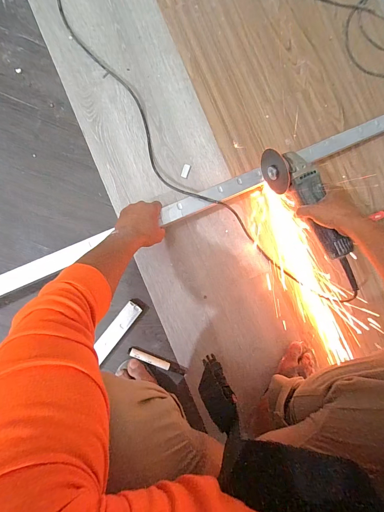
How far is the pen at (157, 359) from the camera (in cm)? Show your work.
Opposite edges: (128, 350), (186, 373)
True span across the view ≈ 14.5 cm
Apparent span = √((186 - 128)² + (373 - 350)²) = 62 px
Focal length ≈ 270 px
Depth = focal length × true span / apparent span = 270 × 14.5 / 62 = 63.1 cm
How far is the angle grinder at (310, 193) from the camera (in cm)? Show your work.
Opposite edges: (260, 166), (358, 288)
True span across the view ≈ 33.0 cm
Apparent span = √((358 - 260)² + (288 - 166)²) = 156 px
Depth = focal length × true span / apparent span = 270 × 33.0 / 156 = 57.1 cm
